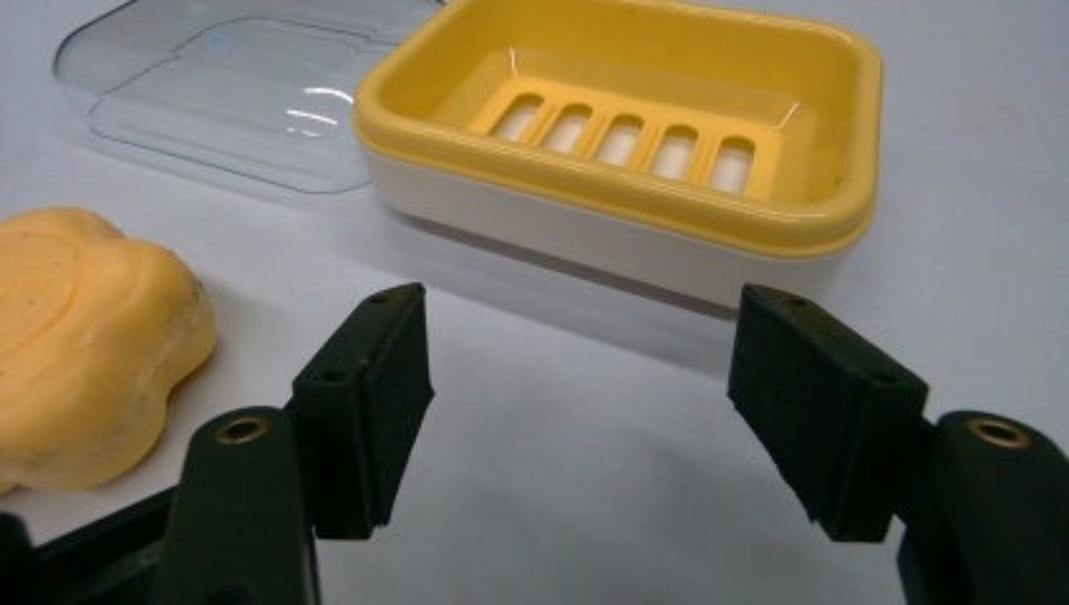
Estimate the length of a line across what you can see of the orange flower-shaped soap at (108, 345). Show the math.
Physical span: about 5.8 cm
Opposite edges: (108, 223), (108, 482)
Span in pixels = 482 - 223 = 259 px
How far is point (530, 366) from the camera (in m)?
0.132
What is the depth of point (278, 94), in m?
0.209
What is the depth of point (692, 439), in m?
0.119
